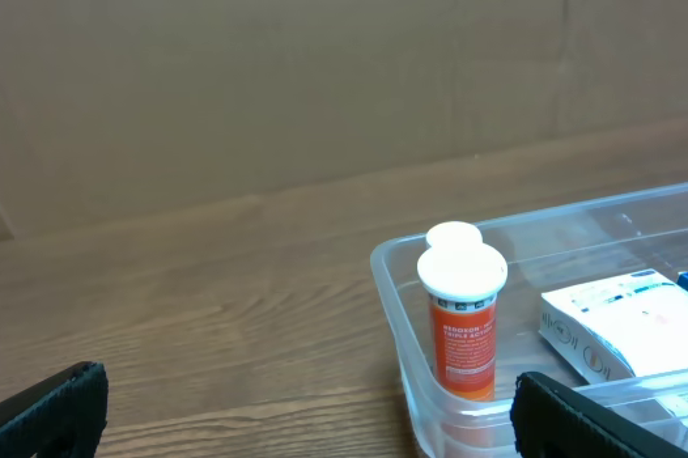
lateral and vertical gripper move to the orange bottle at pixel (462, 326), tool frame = right 6.1cm, then down 3.4cm
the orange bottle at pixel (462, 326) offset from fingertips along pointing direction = 6.4cm
